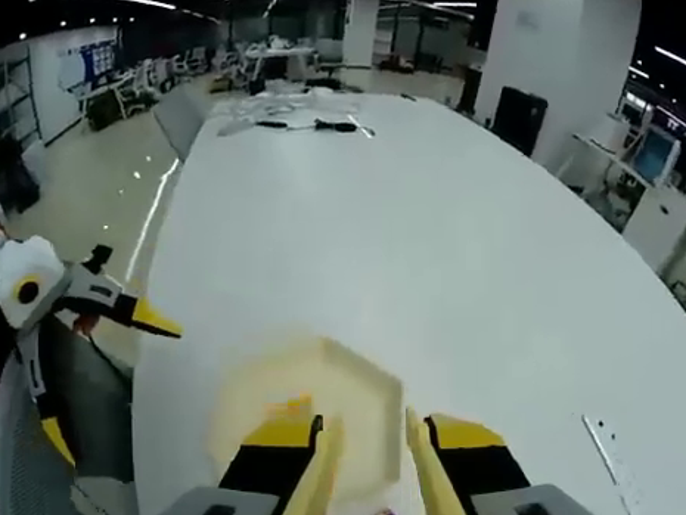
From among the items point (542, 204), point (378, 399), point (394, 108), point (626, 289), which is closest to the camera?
point (378, 399)

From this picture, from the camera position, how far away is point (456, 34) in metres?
4.503

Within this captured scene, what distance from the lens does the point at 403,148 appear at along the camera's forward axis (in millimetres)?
912

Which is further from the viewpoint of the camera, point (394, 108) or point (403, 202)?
point (394, 108)

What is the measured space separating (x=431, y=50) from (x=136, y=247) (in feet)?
18.926

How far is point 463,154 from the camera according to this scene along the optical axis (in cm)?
94.0

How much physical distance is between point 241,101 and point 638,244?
253.3cm

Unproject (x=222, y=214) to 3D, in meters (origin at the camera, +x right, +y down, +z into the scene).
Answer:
(-0.247, -0.089, 0.599)

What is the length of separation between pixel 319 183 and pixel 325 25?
5798 millimetres

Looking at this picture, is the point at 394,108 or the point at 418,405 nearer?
the point at 418,405

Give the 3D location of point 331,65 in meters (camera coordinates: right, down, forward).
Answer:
(-0.316, -3.681, 5.176)

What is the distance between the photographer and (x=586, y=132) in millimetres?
1921

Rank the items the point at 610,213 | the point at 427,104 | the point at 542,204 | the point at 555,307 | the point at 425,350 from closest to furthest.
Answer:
the point at 425,350 → the point at 555,307 → the point at 542,204 → the point at 427,104 → the point at 610,213

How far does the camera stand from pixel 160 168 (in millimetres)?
2888

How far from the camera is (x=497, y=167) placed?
2.918 ft

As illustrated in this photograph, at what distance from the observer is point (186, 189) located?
676mm

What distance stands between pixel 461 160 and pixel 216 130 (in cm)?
84.3

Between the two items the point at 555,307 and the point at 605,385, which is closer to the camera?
the point at 605,385

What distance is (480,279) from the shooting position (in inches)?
19.47

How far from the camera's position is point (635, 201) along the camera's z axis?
227.5 centimetres

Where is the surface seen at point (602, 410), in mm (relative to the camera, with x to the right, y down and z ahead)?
(380, 223, 299)

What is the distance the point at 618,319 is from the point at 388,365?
49.5cm

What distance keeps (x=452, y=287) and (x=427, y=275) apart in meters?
0.046
